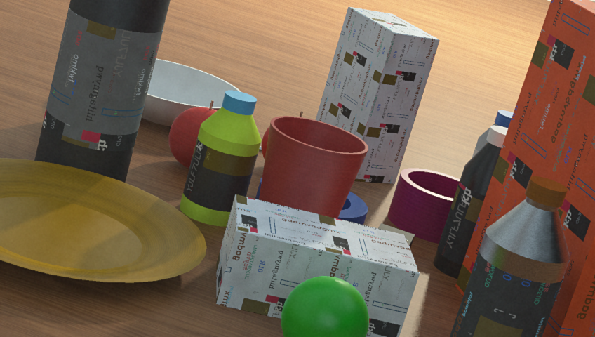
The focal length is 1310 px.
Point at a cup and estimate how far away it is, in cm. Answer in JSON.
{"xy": [310, 166], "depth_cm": 114.1}
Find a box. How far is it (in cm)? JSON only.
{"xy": [377, 87], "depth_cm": 143.1}
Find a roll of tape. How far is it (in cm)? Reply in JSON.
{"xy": [422, 203], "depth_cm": 133.6}
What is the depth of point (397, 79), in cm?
144.0
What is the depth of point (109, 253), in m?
1.08
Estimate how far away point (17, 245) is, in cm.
104.5
